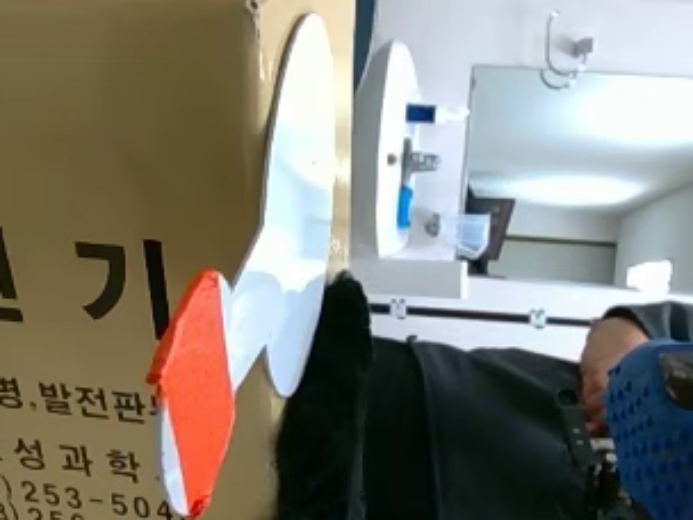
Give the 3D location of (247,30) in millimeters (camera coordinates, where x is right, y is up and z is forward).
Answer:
(-14, 32, 130)

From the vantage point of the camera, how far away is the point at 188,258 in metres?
0.149

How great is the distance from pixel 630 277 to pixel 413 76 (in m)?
0.992

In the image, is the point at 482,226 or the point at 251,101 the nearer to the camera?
the point at 251,101

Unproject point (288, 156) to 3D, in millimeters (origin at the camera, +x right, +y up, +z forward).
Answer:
(-10, 17, 149)

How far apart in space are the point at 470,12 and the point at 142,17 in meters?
2.682

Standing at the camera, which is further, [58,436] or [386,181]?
[386,181]

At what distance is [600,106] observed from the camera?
273.8 cm

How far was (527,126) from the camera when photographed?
2827 mm

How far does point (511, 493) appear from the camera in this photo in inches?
38.76

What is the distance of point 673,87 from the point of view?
2.637 metres

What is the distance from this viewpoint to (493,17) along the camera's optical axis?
2689 millimetres

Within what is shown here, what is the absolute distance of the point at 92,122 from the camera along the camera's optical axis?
0.460ft

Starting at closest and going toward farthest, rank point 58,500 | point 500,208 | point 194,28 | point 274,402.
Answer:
point 194,28
point 274,402
point 58,500
point 500,208

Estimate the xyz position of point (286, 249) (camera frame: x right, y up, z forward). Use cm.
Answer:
(-1.0, 0.2, 15.2)

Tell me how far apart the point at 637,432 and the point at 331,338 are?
100 millimetres

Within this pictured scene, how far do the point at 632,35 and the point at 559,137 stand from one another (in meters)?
0.367

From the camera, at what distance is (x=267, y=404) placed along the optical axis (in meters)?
0.164

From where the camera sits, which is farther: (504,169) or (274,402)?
(504,169)

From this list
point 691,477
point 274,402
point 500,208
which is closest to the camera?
point 691,477

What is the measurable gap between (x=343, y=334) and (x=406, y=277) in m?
2.182

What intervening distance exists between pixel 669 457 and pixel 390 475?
36.89 inches

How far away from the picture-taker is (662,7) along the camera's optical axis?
261.7 centimetres
